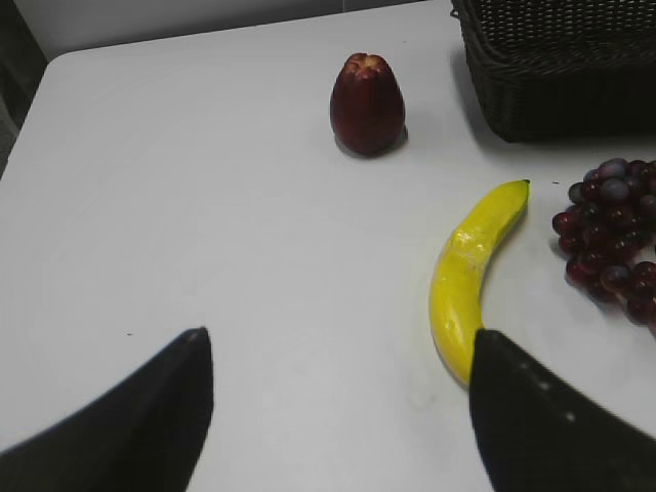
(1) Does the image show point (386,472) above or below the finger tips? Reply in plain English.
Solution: In the image, point (386,472) is below the finger tips.
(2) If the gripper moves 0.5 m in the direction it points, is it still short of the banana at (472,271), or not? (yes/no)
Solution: no
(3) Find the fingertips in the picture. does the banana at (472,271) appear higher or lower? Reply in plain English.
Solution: In the picture, the banana at (472,271) appears higher than the fingertips.
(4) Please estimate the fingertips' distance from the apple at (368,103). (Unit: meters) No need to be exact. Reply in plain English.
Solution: About 0.35 m straight-line.
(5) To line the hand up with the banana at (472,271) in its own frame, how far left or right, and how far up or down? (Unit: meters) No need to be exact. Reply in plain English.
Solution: It's 0.10 m to the right and 0.08 m down.
